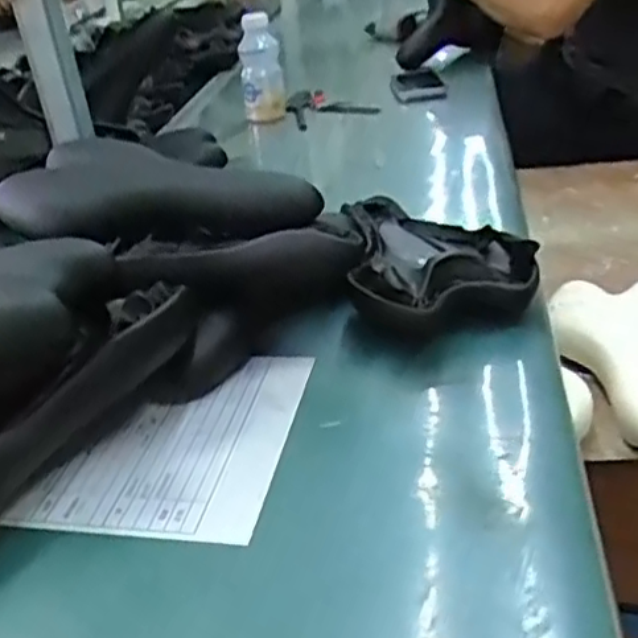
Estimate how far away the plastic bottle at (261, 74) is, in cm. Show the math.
Opposite edges: (255, 12), (267, 123)
Physical size ≈ 18.0 cm
Apparent size = sqrt((267 - 255)^2 + (123 - 12)^2) = 112 px
Focal length ≈ 800 px
Distance = focal length * physical size / apparent size = 800 * 18.0 / 112 = 128.6 cm
